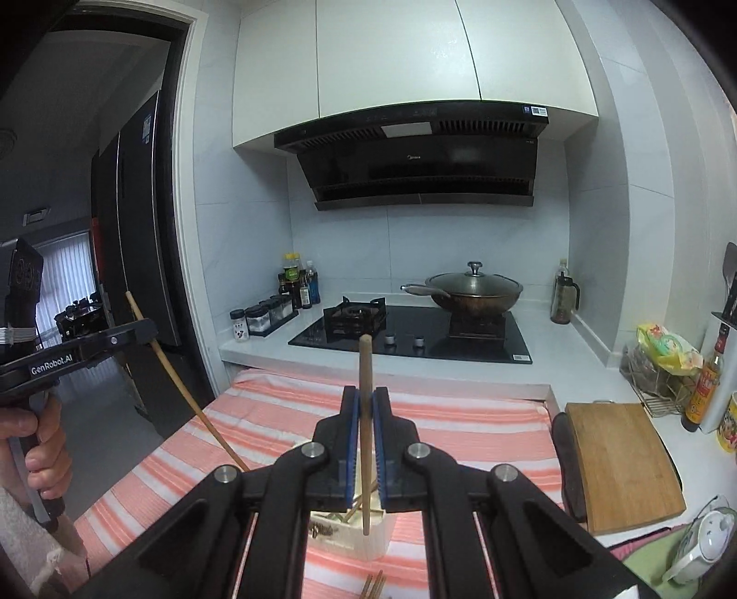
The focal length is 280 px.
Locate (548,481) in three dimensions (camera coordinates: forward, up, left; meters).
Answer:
(0.363, -0.291, -0.331)

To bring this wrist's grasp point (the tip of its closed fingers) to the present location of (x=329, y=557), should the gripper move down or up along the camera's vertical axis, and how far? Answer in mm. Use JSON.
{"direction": "down", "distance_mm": 314}

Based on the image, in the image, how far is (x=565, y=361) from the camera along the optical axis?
0.647 metres

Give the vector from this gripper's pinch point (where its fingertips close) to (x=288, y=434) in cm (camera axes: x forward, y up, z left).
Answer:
(44.8, -22.0, 16.9)

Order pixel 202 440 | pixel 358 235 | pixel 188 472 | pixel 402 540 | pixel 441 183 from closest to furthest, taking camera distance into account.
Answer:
1. pixel 402 540
2. pixel 188 472
3. pixel 202 440
4. pixel 441 183
5. pixel 358 235

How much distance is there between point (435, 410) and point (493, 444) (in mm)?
165

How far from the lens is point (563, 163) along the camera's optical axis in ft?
2.643

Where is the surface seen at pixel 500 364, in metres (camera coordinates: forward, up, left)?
(0.686, -0.121, -0.362)

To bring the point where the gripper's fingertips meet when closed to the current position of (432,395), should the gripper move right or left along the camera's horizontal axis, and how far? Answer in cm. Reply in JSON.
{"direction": "right", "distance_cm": 16.8}

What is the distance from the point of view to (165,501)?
14.18 inches

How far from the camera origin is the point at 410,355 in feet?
2.557

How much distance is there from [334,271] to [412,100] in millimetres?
841

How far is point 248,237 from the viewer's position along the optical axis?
102.1cm

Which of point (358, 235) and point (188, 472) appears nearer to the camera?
point (188, 472)

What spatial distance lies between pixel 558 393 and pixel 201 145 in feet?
4.160

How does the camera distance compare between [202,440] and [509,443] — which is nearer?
[509,443]

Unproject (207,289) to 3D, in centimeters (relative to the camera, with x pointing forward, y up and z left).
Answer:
(84.5, 9.9, 52.6)

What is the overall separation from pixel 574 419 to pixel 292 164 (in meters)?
1.420

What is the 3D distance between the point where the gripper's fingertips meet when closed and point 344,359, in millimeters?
669

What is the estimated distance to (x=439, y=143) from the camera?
79.6 centimetres

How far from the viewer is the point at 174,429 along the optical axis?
1252mm

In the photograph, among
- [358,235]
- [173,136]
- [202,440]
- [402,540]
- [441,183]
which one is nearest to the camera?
[402,540]

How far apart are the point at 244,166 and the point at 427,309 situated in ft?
3.083

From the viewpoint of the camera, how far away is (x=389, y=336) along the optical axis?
32.92 inches

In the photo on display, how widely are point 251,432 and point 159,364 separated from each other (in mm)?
819

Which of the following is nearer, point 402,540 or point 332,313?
point 402,540

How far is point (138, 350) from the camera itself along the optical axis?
111.6cm
